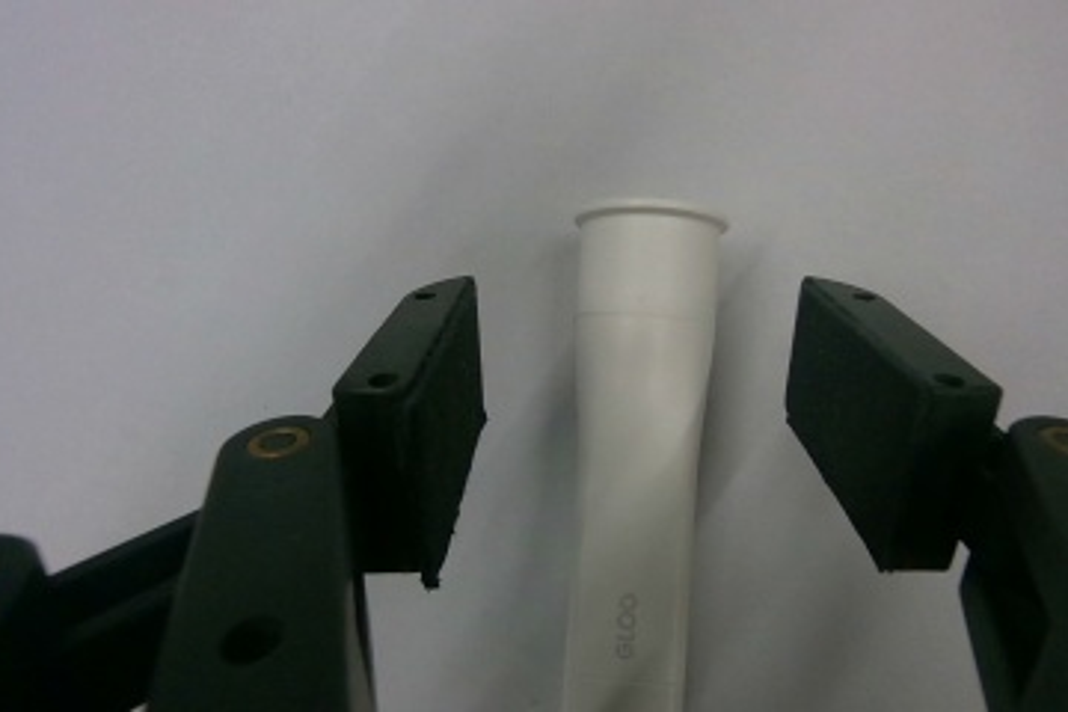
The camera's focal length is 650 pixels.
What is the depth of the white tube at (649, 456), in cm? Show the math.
True size ≈ 2.0 cm
Edges: (578, 454), (697, 458)
Size in pixels = √((697 - 578)² + (458 - 454)²) = 119 px
Distance from the camera = focal length × true size / size in pixels = 650 × 2.0 / 119 = 10.9 cm
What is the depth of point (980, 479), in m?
0.07
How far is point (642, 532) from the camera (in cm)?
10.4
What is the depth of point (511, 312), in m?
0.13
